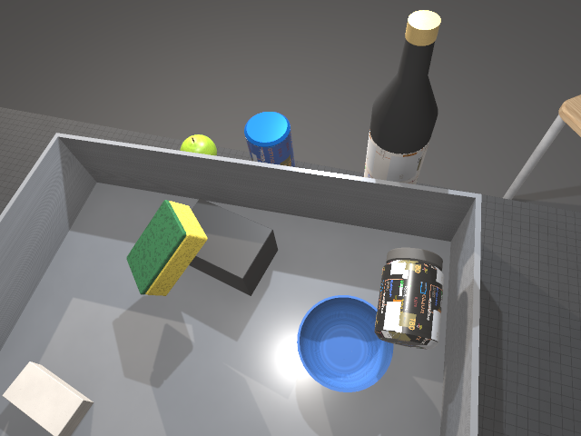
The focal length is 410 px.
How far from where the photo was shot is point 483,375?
1.640 feet

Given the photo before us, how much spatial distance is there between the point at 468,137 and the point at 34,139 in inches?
59.04

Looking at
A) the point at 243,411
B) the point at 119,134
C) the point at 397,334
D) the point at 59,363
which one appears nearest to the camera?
the point at 397,334

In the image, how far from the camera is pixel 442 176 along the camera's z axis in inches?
61.26

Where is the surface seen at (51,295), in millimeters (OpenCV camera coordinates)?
(-354, 115, 600)

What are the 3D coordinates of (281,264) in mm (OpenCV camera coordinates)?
(-13, 68, 594)

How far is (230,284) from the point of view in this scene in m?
0.578

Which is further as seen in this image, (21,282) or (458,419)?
(21,282)

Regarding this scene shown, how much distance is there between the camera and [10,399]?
50.4cm

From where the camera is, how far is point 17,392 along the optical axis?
0.507 metres

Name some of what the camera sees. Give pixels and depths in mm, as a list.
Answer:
- block (48,400): 500 mm
- jar (410,299): 434 mm
- bowl (343,344): 526 mm
- can (270,139): 558 mm

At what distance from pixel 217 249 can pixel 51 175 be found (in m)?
0.283

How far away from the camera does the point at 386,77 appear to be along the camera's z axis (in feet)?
6.076

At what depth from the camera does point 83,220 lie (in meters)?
0.663

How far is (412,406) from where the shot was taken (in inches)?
19.15

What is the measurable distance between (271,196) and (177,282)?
187 millimetres

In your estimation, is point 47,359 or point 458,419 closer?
point 458,419

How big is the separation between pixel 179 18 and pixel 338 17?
86.4cm
